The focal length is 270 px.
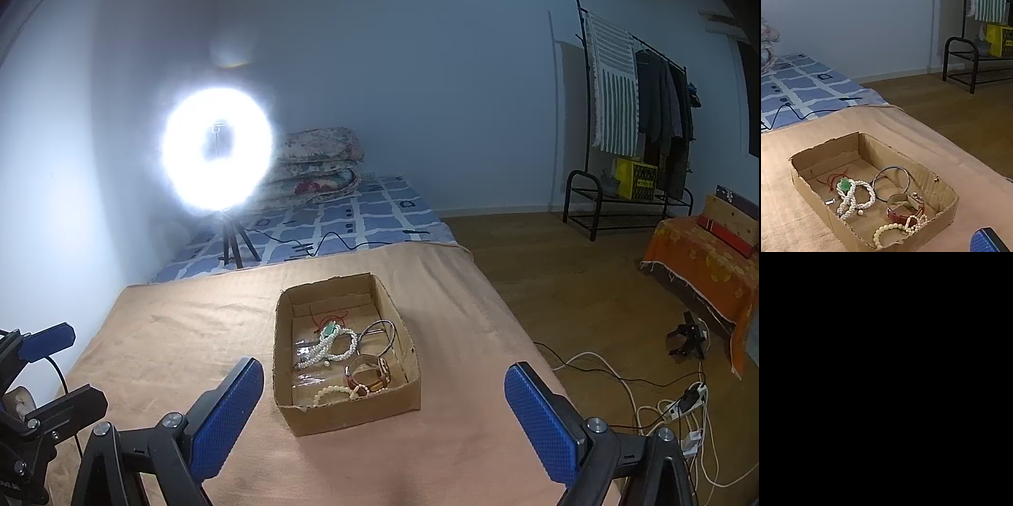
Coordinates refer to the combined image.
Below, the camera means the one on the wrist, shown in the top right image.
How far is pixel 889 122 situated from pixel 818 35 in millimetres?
1258

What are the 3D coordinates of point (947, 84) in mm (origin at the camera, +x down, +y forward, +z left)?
(-336, 2118, -486)

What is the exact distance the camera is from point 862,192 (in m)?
0.469

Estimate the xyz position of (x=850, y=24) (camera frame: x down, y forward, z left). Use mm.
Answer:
(-733, 1826, 243)

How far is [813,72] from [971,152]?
83.8 centimetres

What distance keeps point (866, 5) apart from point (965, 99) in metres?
0.967

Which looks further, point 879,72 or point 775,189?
point 879,72

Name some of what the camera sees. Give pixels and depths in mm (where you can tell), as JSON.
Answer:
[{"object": "small green pendant", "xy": [843, 185], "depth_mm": 462}, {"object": "reddish-brown strap", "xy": [903, 211]}, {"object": "plain metal bangle", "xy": [892, 180]}, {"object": "short cream bead bracelet", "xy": [891, 231]}]

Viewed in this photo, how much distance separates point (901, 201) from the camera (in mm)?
438

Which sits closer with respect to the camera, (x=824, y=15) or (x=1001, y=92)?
(x=824, y=15)

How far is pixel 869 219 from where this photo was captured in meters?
0.411

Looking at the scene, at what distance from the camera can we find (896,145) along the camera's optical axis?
627 mm

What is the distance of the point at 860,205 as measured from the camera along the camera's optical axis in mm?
429

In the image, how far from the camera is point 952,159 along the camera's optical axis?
585mm

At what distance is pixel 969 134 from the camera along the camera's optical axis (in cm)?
140.4

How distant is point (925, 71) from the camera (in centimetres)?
238.1

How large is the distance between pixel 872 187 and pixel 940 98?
1477 mm

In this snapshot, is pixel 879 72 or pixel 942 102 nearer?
pixel 942 102
